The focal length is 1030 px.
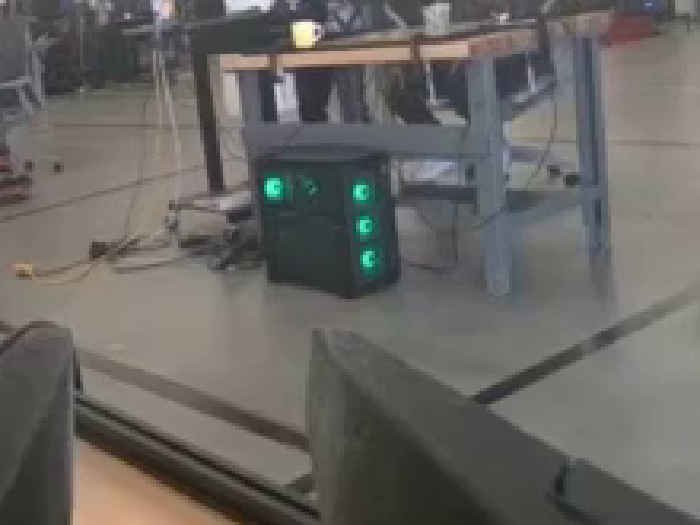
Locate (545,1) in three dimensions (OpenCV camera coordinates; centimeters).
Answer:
(63.1, -88.1, 367.6)

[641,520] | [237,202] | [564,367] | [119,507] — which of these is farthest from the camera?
[237,202]

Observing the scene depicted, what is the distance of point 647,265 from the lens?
3.608 metres

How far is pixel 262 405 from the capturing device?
2734mm

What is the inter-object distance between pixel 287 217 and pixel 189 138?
1145mm

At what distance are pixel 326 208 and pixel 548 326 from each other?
31.65 inches

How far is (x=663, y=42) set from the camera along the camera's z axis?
4132 millimetres

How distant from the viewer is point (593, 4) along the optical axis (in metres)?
3.715

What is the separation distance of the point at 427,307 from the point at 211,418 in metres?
0.957

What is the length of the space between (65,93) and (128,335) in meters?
1.782

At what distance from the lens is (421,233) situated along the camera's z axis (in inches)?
149.38

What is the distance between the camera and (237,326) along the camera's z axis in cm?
335.9

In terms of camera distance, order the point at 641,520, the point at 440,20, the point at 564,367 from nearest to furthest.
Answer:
1. the point at 641,520
2. the point at 564,367
3. the point at 440,20

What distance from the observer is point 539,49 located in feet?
11.506

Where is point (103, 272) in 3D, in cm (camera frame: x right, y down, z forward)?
(-97.8, 4.0, 403.4)

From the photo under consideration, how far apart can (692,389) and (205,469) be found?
228.4 cm

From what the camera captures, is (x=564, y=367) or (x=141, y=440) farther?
(x=564, y=367)

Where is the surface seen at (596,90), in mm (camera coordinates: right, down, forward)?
(800, -586, 3750)

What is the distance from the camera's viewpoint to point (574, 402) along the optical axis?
2667mm

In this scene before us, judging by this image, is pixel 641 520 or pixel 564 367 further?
pixel 564 367

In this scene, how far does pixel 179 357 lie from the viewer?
310.0 centimetres

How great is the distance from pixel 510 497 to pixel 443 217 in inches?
144.97
